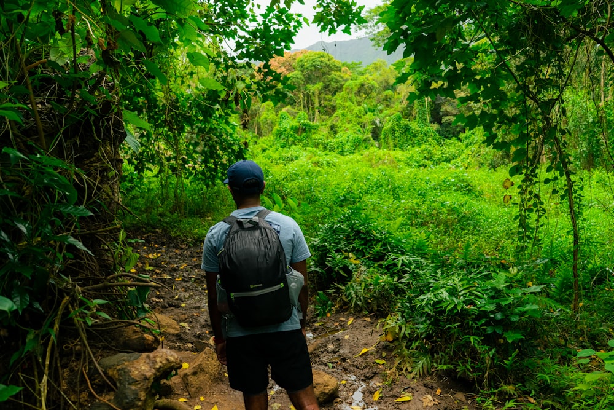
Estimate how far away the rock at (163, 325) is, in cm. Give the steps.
Edges: (149, 314), (178, 333)
Actual size ~ 30.2 cm
Size in the image = sqrt((178 - 149)**2 + (333 - 314)**2) = 35 px
Focal length ~ 400 px
Depth = focal length * actual size / size in the image = 400 * 30.2 / 35 = 345.1 cm
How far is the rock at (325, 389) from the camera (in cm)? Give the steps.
Edges: (320, 370), (320, 404)
Actual size ~ 23.2 cm
Size in the image = 404 - 370 = 34 px
Depth = focal length * actual size / size in the image = 400 * 23.2 / 34 = 272.9 cm
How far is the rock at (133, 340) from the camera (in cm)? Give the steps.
Edges: (100, 335), (159, 340)
Actual size ~ 35.9 cm
Size in the image = sqrt((159 - 100)**2 + (340 - 335)**2) = 59 px
Depth = focal length * actual size / size in the image = 400 * 35.9 / 59 = 243.4 cm
